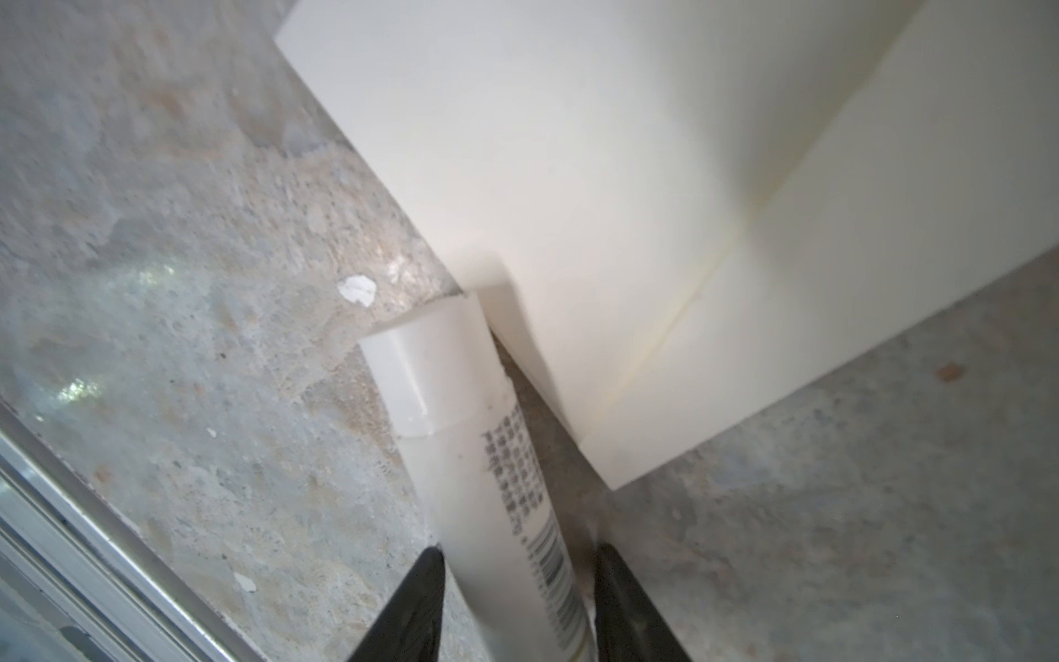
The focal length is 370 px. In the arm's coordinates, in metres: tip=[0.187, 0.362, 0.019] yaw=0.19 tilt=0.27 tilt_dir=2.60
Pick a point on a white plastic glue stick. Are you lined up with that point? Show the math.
White plastic glue stick: pixel (491, 529)
Going straight down, the gripper lands at: (506, 569)
Offset right in the image ≈ 0.001 m
Offset up in the image ≈ 0.027 m
Image right, in the arm's axes = (cos(yaw), sin(yaw)) = (cos(0.19), sin(0.19)) = (0.982, 0.189)
Image up, in the arm's axes = (-sin(yaw), cos(yaw)) = (-0.189, 0.982)
Move = offset right × image right + offset up × image up = 0.001 × (0.982, 0.189) + 0.027 × (-0.189, 0.982) = (-0.004, 0.027) m
Goal = tip + move = (0.187, 0.362) + (-0.004, 0.027) = (0.183, 0.389) m
Length of the move = √((-0.004)² + 0.027²) = 0.027 m
Lined up (within 0.02 m)? 0.027 ≥ 0.02, so no
